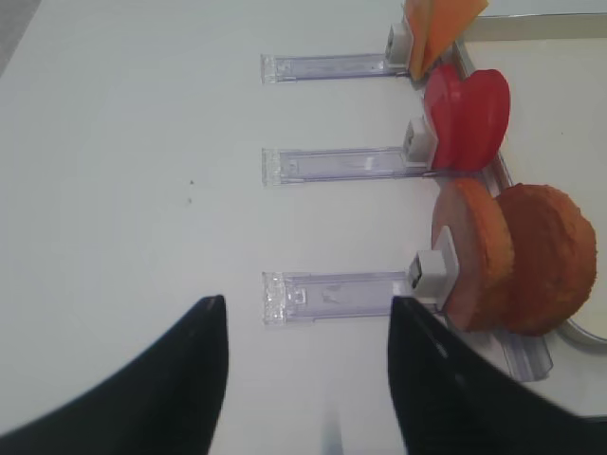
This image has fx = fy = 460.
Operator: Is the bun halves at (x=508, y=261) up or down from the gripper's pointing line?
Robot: down
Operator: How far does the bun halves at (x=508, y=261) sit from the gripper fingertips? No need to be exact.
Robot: 17 cm
